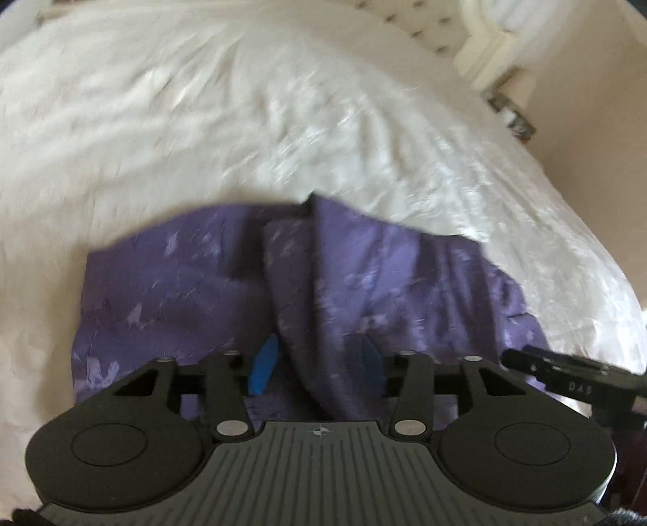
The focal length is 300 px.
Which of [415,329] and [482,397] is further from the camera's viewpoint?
[415,329]

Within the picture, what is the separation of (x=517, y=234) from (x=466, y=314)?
0.308m

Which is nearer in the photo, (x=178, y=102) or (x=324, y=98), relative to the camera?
(x=178, y=102)

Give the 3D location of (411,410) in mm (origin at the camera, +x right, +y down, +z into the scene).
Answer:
(21, 35, 68)

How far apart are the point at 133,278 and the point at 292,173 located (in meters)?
0.194

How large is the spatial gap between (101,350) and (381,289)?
209 mm

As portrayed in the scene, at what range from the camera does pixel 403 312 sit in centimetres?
24.0

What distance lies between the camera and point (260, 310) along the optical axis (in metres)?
0.204

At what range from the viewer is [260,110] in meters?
0.340

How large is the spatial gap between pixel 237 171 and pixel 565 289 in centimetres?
55.3

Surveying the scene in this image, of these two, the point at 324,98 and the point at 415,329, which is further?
the point at 324,98

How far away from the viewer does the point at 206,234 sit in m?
0.218

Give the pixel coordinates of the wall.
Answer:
(586, 80)

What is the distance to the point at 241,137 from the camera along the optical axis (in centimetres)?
30.3

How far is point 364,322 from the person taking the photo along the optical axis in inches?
8.56

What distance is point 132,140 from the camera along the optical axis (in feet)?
0.829

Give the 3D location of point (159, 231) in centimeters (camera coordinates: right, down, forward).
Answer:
(-12.7, -3.0, 20.5)

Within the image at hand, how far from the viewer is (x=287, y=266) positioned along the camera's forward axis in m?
0.216
